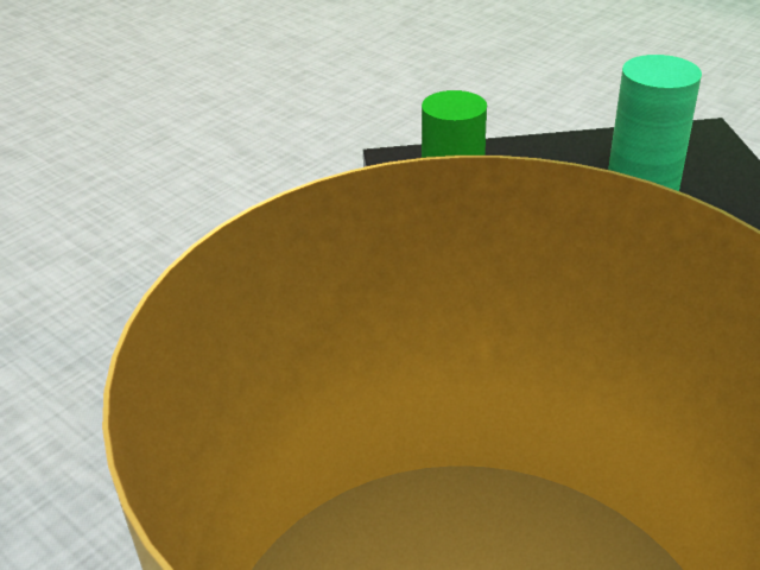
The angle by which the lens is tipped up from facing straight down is 52 degrees.
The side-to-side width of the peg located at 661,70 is 3 centimeters.
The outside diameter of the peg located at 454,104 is 2 centimeters.
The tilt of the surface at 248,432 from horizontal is 89 degrees.
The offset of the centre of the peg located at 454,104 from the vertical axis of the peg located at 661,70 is 8 centimeters.
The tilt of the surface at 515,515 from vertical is 90 degrees.
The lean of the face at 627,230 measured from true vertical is 1 degree.
